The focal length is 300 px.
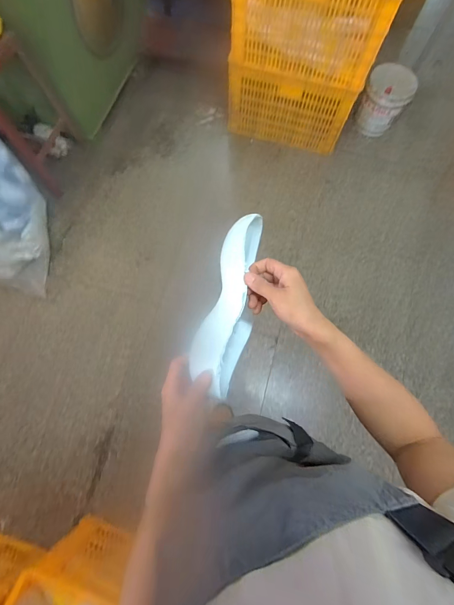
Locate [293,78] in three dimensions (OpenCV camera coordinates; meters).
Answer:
(0.313, -1.059, 1.425)

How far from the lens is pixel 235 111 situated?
5.216 ft

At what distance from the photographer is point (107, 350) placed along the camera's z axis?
142.2cm

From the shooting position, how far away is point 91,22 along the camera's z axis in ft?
4.592

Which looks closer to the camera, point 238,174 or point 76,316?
point 76,316

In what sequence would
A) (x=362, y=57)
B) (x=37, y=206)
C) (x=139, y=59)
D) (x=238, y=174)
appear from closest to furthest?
(x=362, y=57), (x=37, y=206), (x=238, y=174), (x=139, y=59)

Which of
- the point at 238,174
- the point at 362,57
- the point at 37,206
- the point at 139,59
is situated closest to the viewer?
the point at 362,57

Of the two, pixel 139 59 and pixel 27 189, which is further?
pixel 139 59

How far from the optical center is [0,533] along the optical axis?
1307 millimetres

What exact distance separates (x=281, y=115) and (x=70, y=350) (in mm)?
1609

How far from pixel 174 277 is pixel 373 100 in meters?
1.409

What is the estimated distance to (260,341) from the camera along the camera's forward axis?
139.4 cm

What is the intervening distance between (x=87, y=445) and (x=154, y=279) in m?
0.802

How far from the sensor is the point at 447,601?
0.626ft

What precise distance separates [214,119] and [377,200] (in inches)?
40.29

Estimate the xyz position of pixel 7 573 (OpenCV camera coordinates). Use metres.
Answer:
(-0.799, 0.986, 1.108)

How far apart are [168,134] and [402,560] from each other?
1.987m

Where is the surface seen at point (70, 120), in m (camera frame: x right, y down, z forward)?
(-0.816, -0.952, 1.571)

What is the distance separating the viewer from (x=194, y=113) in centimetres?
179.6

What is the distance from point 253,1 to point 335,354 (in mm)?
1514

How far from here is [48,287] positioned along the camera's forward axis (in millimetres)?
1467

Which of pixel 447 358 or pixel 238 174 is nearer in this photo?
pixel 447 358

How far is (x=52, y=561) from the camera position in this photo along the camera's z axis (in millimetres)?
981
